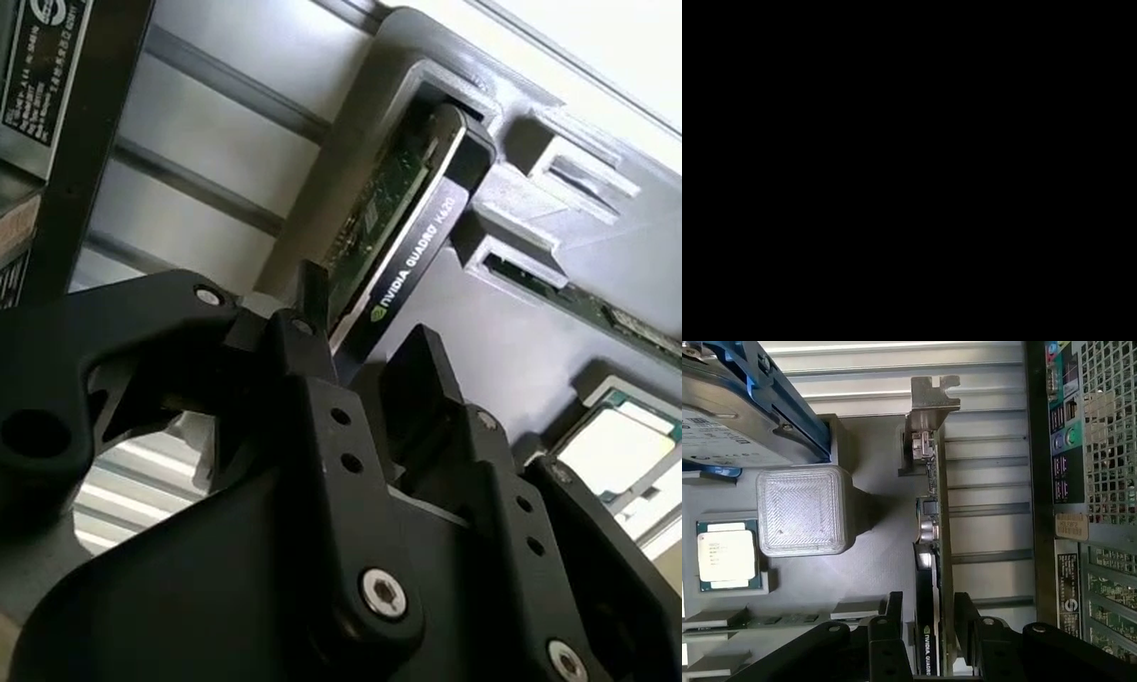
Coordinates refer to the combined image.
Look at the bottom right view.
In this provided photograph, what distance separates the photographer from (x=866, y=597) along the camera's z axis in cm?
22.7

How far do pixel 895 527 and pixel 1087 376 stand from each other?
163 mm

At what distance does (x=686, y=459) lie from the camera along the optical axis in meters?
0.181

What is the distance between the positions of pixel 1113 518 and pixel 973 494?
0.102m

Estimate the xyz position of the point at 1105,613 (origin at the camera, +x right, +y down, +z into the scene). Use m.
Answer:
(0.135, 0.068, 0.191)

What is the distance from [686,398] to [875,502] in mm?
140

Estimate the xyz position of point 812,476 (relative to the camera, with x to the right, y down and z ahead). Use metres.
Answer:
(-0.030, -0.012, 0.088)

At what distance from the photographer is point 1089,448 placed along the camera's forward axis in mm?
170

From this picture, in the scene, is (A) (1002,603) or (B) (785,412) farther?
(A) (1002,603)

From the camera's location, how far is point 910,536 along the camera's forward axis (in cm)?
22.7

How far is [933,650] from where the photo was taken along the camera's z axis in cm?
15.5

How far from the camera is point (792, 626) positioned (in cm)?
21.1

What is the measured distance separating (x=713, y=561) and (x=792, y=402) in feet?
0.499

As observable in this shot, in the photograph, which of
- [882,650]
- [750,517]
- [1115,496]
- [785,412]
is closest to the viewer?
[882,650]

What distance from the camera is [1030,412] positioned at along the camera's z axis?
211mm

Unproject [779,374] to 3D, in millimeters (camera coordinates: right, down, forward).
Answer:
(-53, -57, 112)

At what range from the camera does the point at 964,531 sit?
0.234m

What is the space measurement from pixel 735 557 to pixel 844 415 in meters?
0.140

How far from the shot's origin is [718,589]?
0.699 ft

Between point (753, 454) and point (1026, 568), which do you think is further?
point (1026, 568)

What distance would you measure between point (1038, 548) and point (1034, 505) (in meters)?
0.034

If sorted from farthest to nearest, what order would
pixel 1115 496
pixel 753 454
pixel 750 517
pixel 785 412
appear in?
pixel 750 517, pixel 753 454, pixel 1115 496, pixel 785 412
